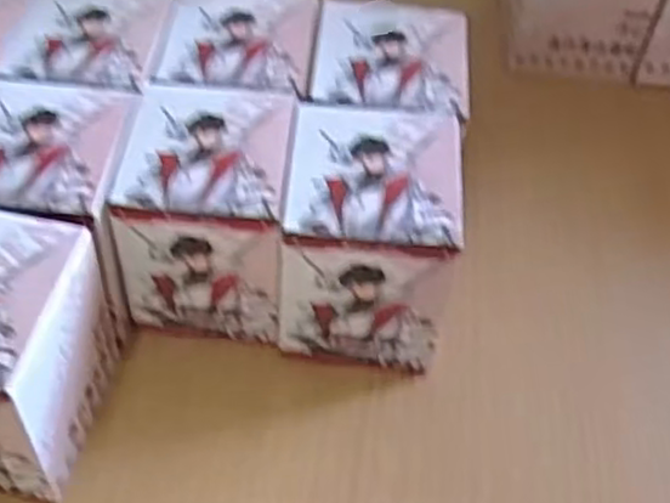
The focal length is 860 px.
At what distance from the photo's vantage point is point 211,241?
1.322 feet

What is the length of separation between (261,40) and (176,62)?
4.9 cm

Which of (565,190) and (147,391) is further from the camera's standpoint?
(565,190)

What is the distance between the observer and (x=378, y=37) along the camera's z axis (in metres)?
0.467

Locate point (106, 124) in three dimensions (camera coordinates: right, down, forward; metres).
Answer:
(-0.113, -0.063, 0.413)

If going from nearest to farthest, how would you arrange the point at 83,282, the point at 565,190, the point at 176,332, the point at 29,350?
the point at 29,350
the point at 83,282
the point at 176,332
the point at 565,190

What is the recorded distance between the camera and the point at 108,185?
15.39 inches

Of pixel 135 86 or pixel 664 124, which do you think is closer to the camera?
pixel 135 86

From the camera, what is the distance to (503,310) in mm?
502

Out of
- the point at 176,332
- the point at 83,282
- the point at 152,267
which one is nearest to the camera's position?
the point at 83,282

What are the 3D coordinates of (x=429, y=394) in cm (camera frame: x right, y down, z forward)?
(4.9, 7.5, 46.4)

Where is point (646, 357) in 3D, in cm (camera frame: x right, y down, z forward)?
(16.7, 5.7, 48.9)

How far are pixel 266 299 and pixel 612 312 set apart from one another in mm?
204

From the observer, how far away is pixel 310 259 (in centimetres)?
39.8

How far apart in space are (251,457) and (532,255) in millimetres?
213

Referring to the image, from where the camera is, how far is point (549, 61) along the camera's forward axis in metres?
0.623

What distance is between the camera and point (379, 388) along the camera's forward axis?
464mm

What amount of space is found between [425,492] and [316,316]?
10.0 cm

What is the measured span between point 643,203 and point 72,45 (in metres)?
0.368

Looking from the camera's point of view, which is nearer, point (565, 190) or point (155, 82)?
point (155, 82)

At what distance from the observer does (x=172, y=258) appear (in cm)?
41.5

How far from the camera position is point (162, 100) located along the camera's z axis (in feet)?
1.404

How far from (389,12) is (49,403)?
0.906 ft
